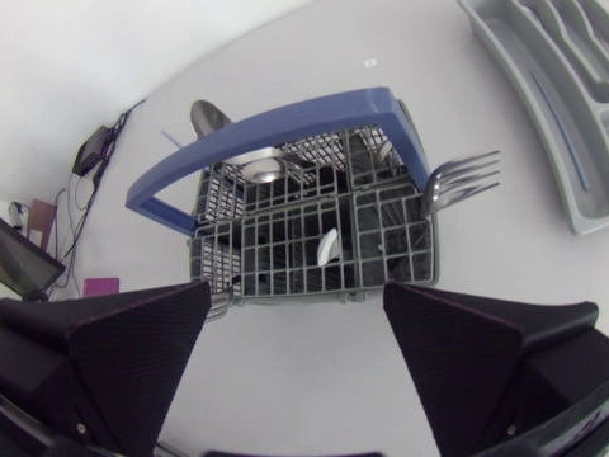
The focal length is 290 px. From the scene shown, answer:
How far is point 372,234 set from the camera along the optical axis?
7.63 inches

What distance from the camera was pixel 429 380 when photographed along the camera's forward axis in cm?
6.9

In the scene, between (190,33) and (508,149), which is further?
(190,33)

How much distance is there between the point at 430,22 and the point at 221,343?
59.5 cm

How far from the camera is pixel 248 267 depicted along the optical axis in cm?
23.6

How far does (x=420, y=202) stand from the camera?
18.1cm

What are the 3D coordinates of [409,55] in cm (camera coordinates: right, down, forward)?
(15.8, -25.5, 35.3)

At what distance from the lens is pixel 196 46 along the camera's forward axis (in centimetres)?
60.4

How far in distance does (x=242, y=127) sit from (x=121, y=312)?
112 mm

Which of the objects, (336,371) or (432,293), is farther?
(336,371)

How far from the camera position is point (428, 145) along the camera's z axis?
0.312m

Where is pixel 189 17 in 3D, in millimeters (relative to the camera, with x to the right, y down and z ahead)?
(-275, -502, 513)

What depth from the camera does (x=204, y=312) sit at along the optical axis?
96 millimetres

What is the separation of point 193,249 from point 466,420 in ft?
0.868

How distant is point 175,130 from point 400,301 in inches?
25.41

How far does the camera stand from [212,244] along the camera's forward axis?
26.1cm

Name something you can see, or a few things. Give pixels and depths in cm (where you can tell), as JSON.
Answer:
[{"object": "blue handle", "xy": [286, 133], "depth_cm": 12.6}, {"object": "spoon", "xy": [331, 244], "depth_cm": 20.3}, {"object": "fork", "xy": [463, 178]}]
